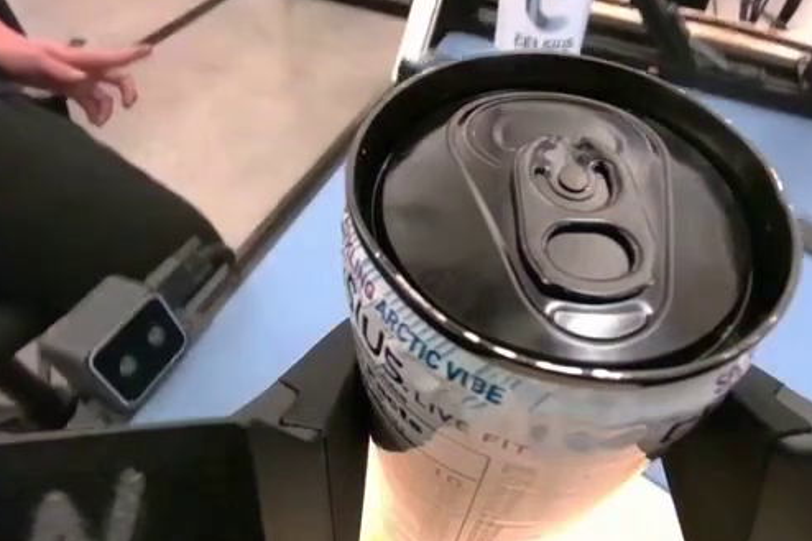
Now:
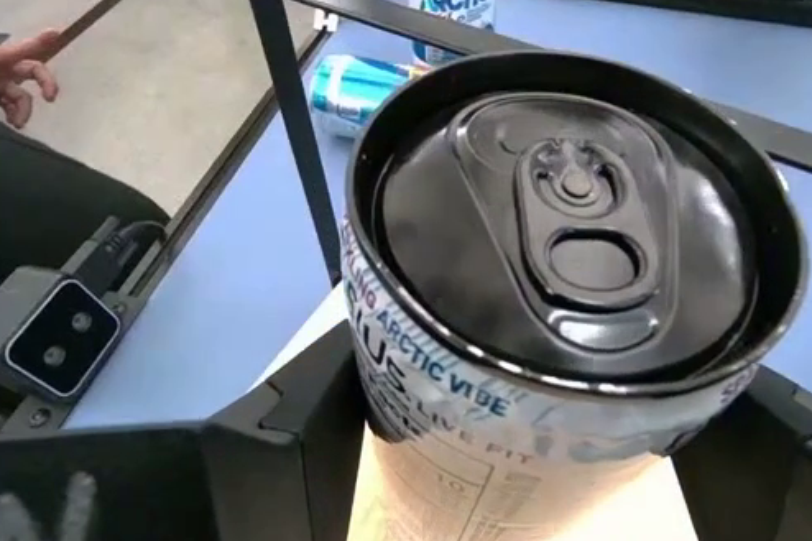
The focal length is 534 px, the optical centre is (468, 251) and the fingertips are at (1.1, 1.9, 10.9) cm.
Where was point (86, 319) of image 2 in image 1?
[160, 333]
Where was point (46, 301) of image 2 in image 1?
[134, 312]
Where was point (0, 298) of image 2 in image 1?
[93, 304]
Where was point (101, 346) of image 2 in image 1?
[167, 360]
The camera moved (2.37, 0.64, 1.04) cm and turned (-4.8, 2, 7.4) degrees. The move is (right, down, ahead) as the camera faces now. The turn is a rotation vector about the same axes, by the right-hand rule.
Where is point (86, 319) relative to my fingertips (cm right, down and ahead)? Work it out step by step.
Match in image 1: (160, 333)
Lens distortion: small
Without the rotation = (160, 333) rotated by (4.8, -2, -7.4) degrees = (149, 329)
Shift in x = 149 - 86 = 63 px
Pixels from centre = 149 - 468 = -319 px
Depth = (focal length × move right - pixels from centre × move ahead) / shift = (534 × 2.37 - (-319) × 1.04) / 63 = (1265.58 - (-331.76)) / 63 = 1597.34 / 63 = 25.4 cm
Right of the camera ≈ -18.4 cm
Down from the camera ≈ 3.3 cm
Offset = (right, down, depth) - fingertips = (-18.4, 3.3, 25.4) - (1.1, 1.9, 10.9) = (-19.5, 1.4, 14.5) cm
Between the fingers? no
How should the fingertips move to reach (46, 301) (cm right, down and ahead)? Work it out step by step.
Match in image 1: (134, 312)
Lens distortion: small
Without the rotation = (134, 312) rotated by (4.8, -2, -7.4) degrees = (119, 312)
Shift in x = 119 - 46 = 73 px
Pixels from centre = 119 - 468 = -349 px
Depth = (focal length × move right - pixels from centre × move ahead) / shift = (534 × 2.37 - (-349) × 1.04) / 73 = (1265.58 - (-362.96)) / 73 = 1628.54 / 73 = 22.3 cm
Right of the camera ≈ -17.9 cm
Down from the camera ≈ 2.1 cm
Offset = (right, down, depth) - fingertips = (-17.9, 2.1, 22.3) - (1.1, 1.9, 10.9) = (-19.0, 0.2, 11.4) cm
Between the fingers? no
